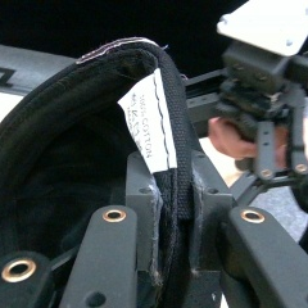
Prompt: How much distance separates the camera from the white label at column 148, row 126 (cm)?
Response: 9.3 centimeters

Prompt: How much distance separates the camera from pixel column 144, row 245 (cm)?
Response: 8.1 centimeters

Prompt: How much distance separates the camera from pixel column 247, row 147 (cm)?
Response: 23.4 centimeters

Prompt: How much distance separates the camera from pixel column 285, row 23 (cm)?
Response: 17.6 centimeters

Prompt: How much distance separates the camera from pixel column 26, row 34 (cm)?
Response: 125.3 centimeters

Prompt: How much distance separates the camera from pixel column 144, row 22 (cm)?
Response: 116.0 centimeters

